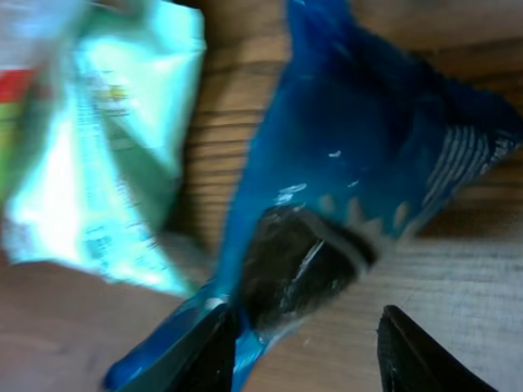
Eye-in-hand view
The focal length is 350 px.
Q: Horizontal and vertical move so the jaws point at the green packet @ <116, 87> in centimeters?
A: left: 5.4 cm, up: 5.7 cm
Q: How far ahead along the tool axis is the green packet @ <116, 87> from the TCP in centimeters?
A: about 3.2 cm
